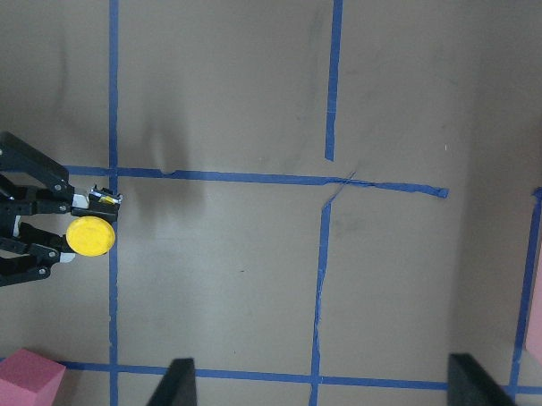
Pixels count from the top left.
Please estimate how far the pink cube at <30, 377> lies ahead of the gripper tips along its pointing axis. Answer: Roughly 28.6 centimetres.
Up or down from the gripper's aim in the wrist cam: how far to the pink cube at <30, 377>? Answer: Down by 15.5 centimetres.
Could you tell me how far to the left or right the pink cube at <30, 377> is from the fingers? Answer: Left by 30.4 centimetres.
